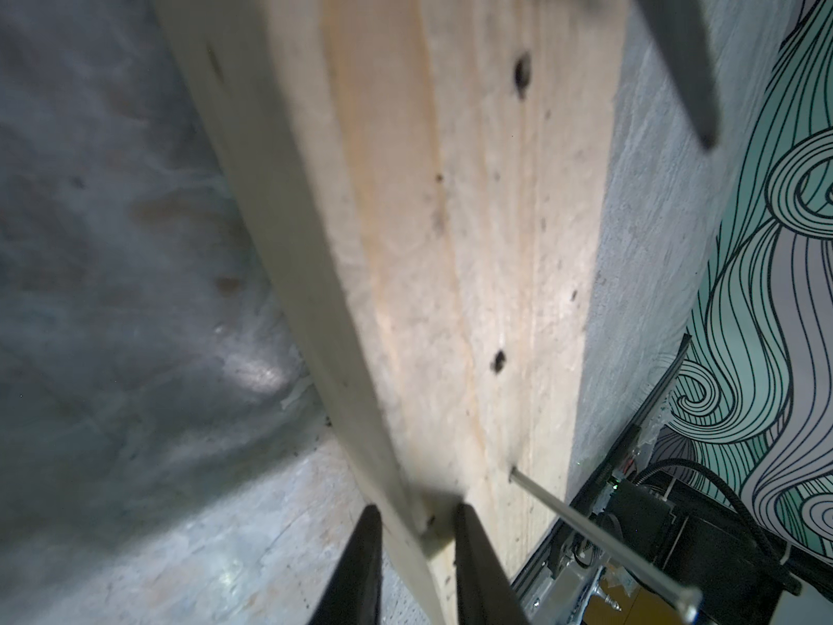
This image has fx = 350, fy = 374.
Query: How far left or right should I steer the arm to line up with the wooden block @ column 410, row 128?
Result: Left 0.1 cm.
Query: Based on the wrist camera image, which vertical direction must the end effector shift to point directly at the wooden block @ column 410, row 128?
Result: Up.
